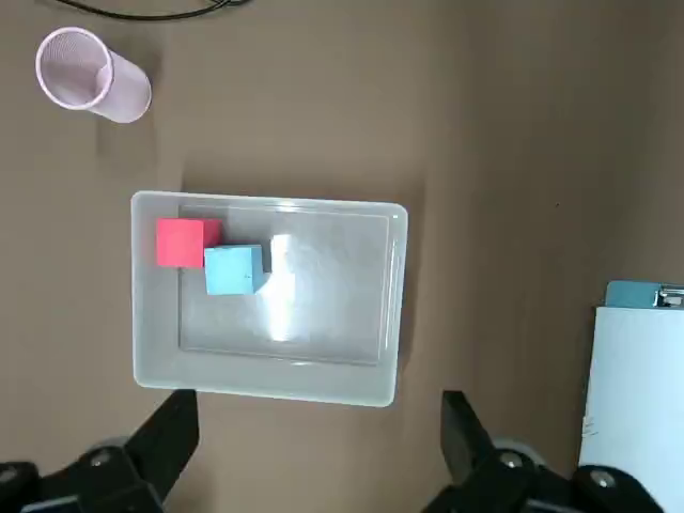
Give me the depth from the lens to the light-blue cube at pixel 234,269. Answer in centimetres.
Approximately 52.3 centimetres.

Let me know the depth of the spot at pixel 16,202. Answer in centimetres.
It's roughly 59.4 centimetres from the lens.

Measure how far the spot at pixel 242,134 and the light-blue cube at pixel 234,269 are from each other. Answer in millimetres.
It's about 189 millimetres.

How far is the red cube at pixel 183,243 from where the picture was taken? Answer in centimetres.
52.2 centimetres, roughly.

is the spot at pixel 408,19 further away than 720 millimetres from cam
no

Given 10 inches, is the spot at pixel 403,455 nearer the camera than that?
no

